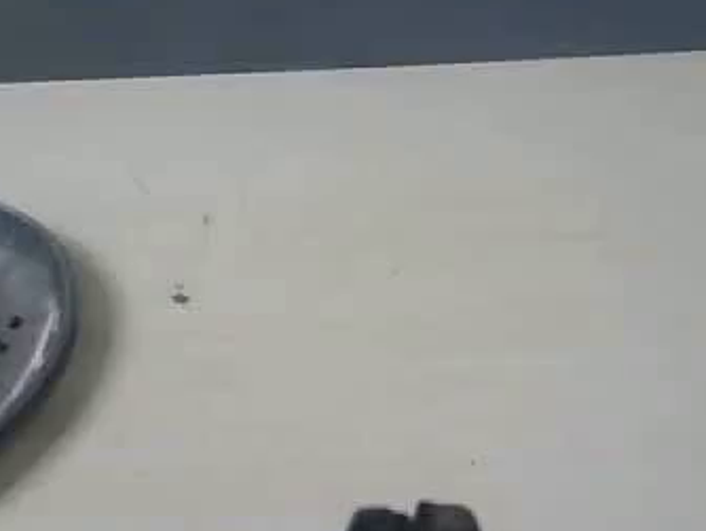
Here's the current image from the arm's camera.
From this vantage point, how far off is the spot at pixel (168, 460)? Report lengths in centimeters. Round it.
39 cm

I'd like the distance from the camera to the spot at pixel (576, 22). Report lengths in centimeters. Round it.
80 cm

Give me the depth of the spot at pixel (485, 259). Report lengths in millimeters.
486 mm

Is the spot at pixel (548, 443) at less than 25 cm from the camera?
No

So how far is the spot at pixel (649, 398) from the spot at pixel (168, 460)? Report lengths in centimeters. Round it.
18 cm

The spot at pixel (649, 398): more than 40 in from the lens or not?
No

